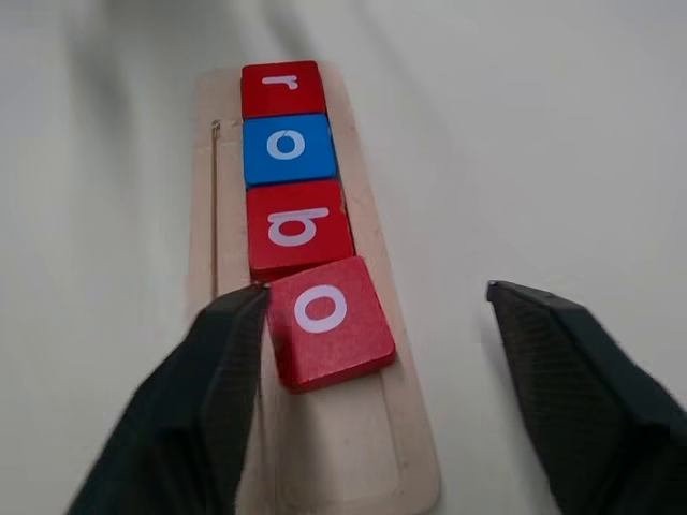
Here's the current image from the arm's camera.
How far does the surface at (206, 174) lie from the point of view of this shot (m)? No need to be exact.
0.17
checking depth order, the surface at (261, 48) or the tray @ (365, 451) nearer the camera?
tray @ (365, 451)
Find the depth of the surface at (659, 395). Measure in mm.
62
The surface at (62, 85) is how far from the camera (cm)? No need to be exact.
19
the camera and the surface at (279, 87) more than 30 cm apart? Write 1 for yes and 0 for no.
0
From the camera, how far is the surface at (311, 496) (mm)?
106
